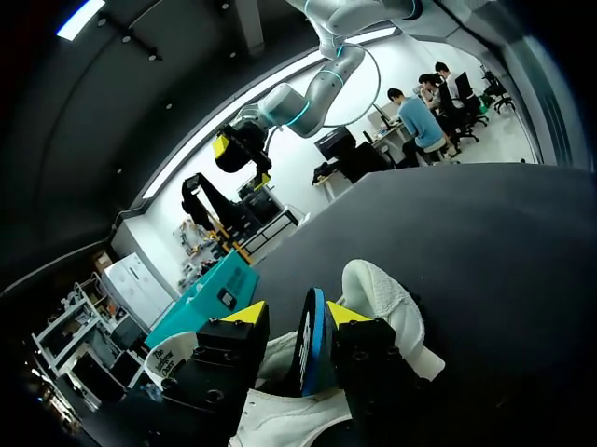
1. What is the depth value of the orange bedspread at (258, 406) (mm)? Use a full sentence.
This photo doesn't show any orange bedspread.
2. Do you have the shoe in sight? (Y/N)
Y.
